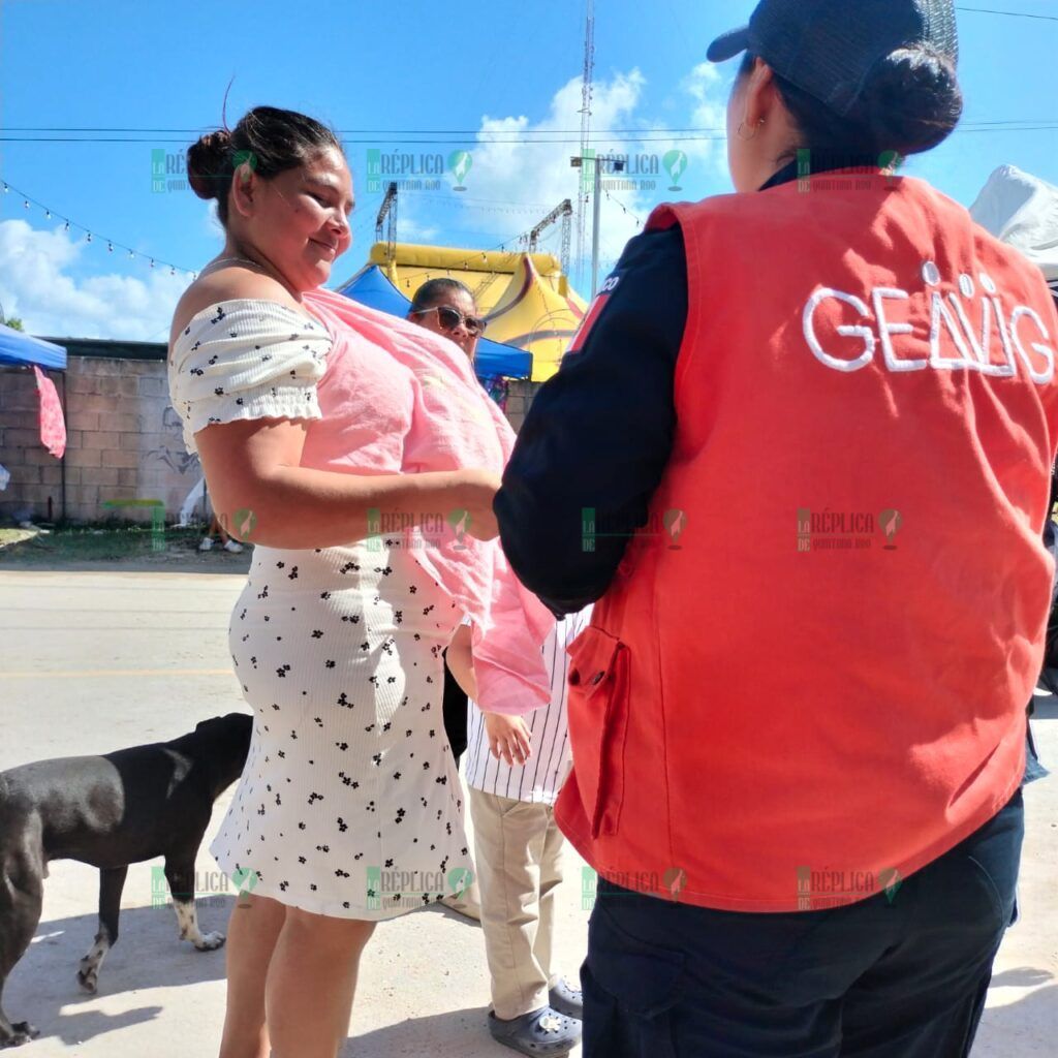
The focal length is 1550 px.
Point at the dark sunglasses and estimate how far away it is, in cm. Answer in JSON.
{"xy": [455, 319], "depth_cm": 338.4}
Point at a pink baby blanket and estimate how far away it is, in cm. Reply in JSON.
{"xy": [444, 537], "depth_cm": 212.0}
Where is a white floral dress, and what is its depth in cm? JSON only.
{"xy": [325, 663], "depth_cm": 204.6}
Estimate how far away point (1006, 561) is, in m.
1.693
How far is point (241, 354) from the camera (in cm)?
194.1
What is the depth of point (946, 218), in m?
1.718
